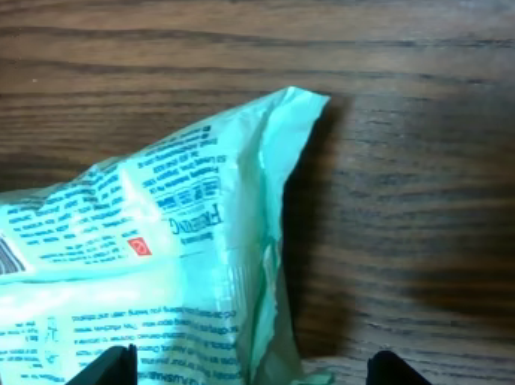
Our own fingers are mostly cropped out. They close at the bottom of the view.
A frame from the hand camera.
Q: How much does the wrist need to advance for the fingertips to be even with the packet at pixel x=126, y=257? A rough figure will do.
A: 0.03 m
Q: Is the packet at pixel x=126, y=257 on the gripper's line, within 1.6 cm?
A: no
